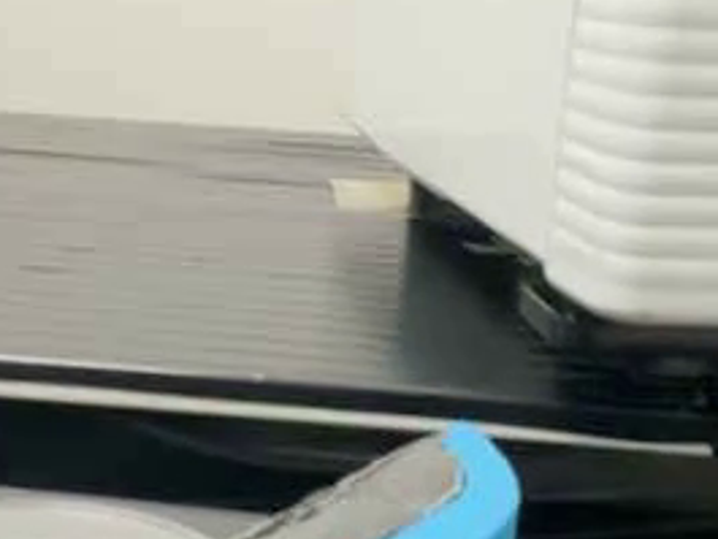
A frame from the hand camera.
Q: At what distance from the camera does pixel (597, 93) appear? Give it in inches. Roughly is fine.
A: 11 in
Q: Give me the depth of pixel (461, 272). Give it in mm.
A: 518 mm
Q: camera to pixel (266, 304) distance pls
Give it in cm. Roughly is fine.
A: 44 cm
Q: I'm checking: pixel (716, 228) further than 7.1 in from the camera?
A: Yep
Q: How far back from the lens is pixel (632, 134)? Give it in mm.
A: 281 mm
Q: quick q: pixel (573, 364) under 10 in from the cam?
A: Nope
